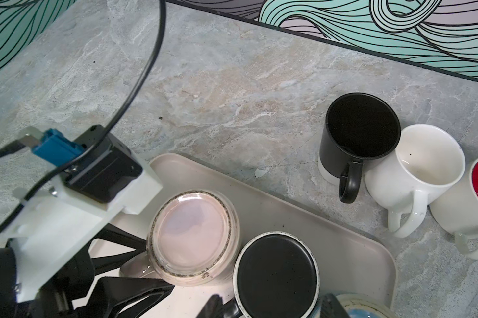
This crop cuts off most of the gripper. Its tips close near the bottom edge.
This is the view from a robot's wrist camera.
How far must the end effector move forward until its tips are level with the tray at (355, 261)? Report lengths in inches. 6.5 in
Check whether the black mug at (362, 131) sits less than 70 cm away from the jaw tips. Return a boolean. true
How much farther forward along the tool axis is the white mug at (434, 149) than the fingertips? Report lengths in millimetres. 224 mm
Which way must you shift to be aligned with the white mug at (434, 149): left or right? right
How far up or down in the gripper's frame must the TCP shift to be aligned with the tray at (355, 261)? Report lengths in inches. 5.5 in down
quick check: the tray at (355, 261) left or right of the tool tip right
